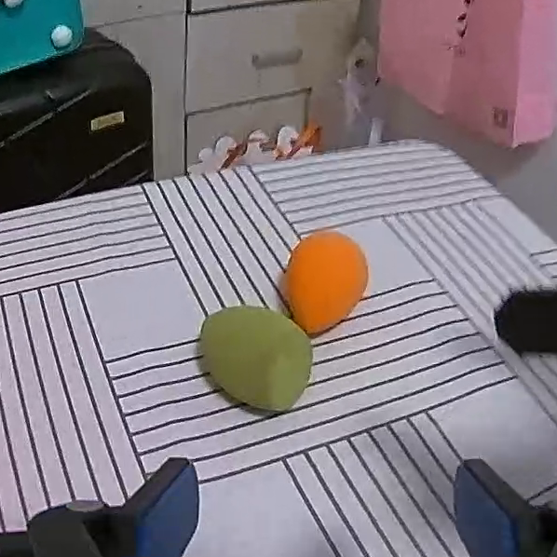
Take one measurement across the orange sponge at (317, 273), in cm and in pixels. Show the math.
True size ≈ 4.1 cm
Edges: (292, 248), (352, 309)
Size in the image = sqrt((352 - 292)^2 + (309 - 248)^2) = 86 px
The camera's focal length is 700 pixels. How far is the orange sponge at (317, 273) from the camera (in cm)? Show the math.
Distance from the camera = focal length * true size / size in the image = 700 * 4.1 / 86 = 33.4 cm
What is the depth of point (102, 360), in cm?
30.6
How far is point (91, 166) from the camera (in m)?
0.850
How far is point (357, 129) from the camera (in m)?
1.212
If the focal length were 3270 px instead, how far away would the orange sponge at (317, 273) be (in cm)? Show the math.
Distance from the camera = focal length * true size / size in the image = 3270 * 4.1 / 86 = 155.9 cm
